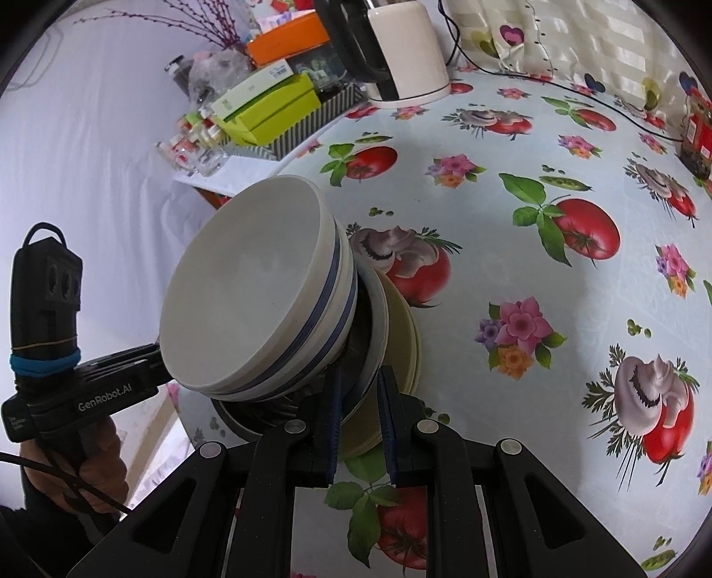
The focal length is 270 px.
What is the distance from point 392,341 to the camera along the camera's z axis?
0.15 metres

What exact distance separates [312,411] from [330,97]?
535 millimetres

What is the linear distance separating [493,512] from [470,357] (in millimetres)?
118

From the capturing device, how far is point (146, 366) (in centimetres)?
10.4

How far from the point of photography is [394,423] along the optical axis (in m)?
0.08

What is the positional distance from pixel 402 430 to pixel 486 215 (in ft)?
0.63

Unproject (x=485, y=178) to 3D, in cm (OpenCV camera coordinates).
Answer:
(12.3, -11.7, 21.9)

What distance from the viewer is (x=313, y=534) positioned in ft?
0.45

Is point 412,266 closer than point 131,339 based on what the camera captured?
Yes

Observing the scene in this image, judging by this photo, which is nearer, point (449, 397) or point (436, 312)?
point (449, 397)

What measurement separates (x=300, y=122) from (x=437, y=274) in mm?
363

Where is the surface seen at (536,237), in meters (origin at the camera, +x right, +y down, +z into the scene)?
(0.141, -0.051, 0.175)

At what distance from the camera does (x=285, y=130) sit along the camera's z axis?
1.321ft

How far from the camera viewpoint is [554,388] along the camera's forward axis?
12.8 cm

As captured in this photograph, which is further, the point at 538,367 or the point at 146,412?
the point at 146,412

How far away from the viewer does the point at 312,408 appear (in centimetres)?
8.8

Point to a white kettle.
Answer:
(405,58)

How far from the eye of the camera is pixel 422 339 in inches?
7.02
